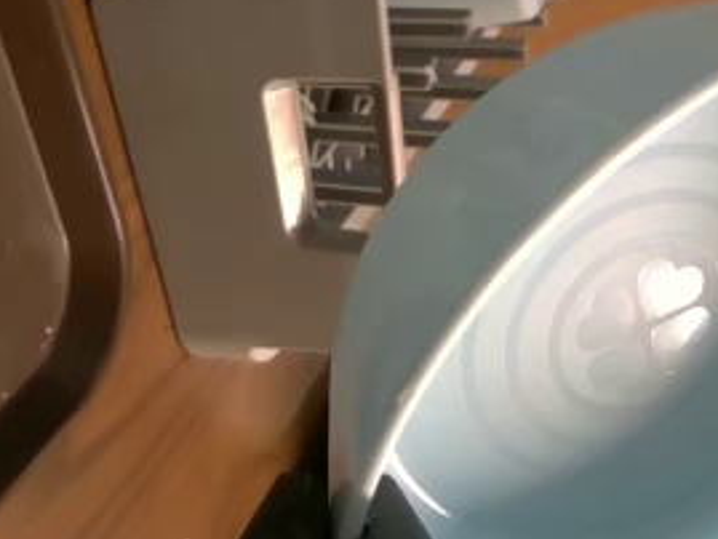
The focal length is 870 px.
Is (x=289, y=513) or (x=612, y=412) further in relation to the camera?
(x=612, y=412)

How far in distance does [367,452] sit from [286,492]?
0.010 metres

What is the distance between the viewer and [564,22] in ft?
2.844

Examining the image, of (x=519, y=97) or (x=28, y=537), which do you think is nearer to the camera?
(x=519, y=97)

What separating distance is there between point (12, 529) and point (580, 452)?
208 mm

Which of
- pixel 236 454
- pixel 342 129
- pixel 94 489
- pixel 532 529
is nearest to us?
pixel 532 529

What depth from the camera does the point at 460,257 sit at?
86 millimetres

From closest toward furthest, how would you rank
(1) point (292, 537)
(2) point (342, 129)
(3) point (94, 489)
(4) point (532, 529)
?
(1) point (292, 537), (4) point (532, 529), (2) point (342, 129), (3) point (94, 489)

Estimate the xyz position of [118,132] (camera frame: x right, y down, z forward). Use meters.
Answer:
(-0.085, -0.048, 0.299)

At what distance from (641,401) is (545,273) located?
0.101 feet

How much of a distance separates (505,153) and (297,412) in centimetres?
39.5

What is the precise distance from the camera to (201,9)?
0.264 meters

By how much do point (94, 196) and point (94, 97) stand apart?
1.39 inches

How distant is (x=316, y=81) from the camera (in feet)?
0.876

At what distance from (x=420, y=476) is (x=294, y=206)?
18.0cm

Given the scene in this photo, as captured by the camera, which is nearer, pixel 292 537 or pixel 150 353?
pixel 292 537

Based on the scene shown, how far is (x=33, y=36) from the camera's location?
0.240m

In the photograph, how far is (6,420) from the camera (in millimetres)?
264

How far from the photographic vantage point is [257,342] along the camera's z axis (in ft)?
1.111

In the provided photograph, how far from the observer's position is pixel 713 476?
14.1 cm

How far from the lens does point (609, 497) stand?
0.466ft

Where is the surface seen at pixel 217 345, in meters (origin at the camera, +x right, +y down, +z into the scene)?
(-0.057, 0.030, 0.348)

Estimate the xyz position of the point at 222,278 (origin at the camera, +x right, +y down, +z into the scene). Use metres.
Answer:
(-0.052, 0.003, 0.326)
